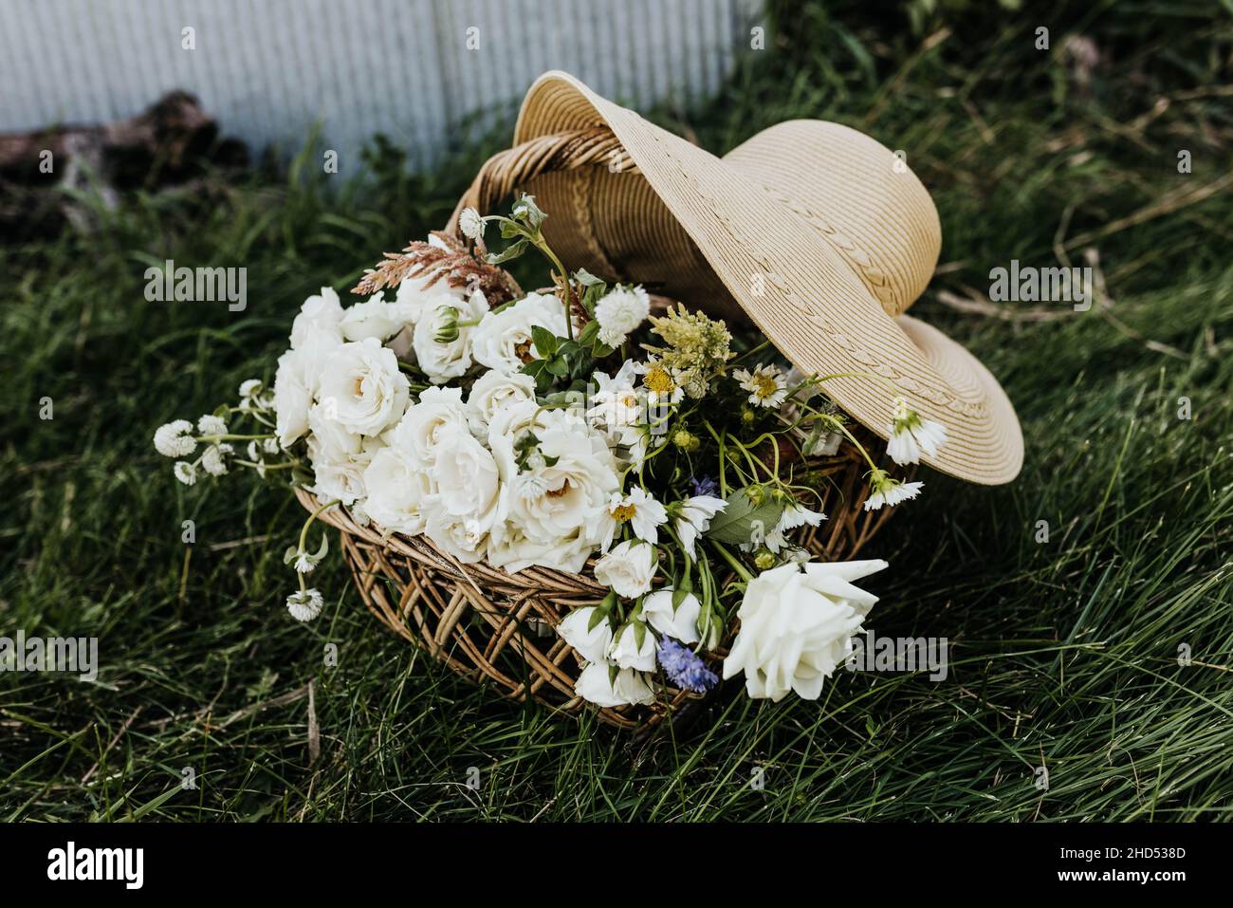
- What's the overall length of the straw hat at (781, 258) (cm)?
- From one end to the other, the straw hat at (781, 258) is roughly 39.0 centimetres.
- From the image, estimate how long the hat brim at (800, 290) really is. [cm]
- The span of the hat brim at (800, 290) along its longest direction is 37.3 centimetres.
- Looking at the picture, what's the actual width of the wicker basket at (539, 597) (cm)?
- Edge to edge, the wicker basket at (539, 597) spans 35.1 centimetres.
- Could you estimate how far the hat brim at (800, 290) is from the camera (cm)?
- By my estimate, the hat brim at (800, 290) is 95.5 centimetres from the camera.
